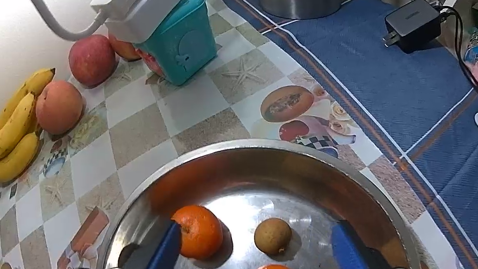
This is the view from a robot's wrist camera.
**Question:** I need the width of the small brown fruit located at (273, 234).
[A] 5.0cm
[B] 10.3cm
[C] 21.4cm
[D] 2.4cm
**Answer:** [D] 2.4cm

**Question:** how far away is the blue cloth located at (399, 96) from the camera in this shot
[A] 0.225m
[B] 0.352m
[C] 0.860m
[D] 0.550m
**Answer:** [A] 0.225m

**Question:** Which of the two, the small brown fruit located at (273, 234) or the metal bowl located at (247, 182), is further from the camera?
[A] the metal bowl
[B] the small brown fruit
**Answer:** [A] the metal bowl

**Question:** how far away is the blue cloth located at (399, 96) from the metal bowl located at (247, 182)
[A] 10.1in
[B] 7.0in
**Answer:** [B] 7.0in

